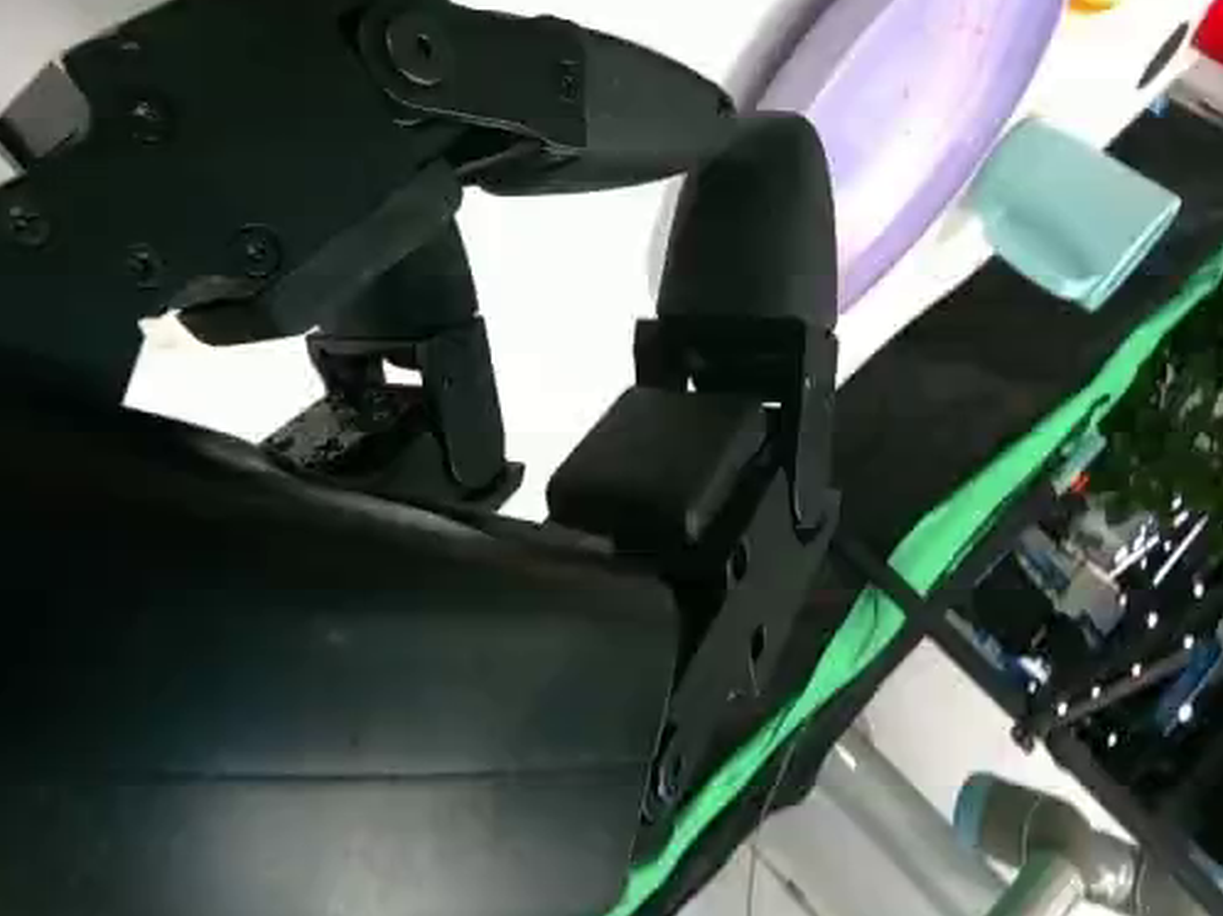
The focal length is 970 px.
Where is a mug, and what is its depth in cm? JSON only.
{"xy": [1079, 207], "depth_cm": 52.5}
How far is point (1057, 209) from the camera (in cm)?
52.9
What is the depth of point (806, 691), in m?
0.883
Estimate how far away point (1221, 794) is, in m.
4.833
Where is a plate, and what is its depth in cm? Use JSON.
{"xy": [944, 38], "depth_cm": 37.7}
